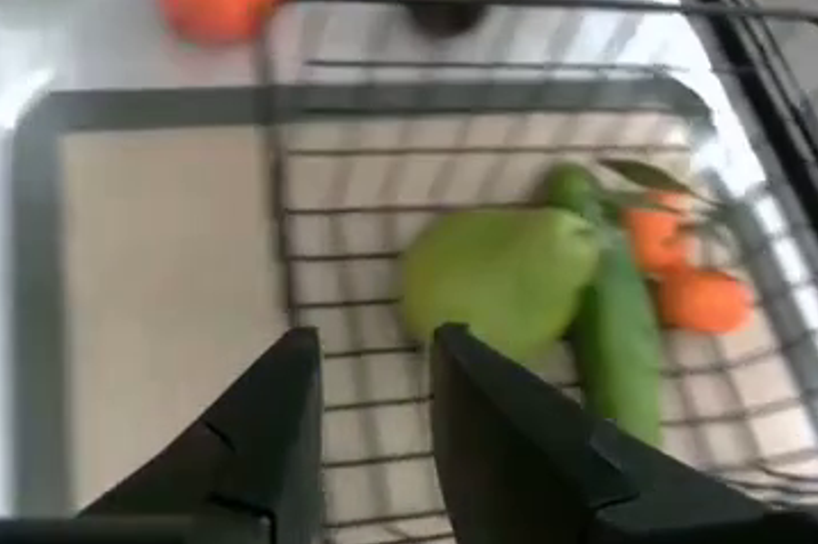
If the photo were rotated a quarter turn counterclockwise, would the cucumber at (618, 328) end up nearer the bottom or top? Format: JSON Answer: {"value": "top"}
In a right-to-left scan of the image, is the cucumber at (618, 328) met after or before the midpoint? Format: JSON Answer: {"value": "before"}
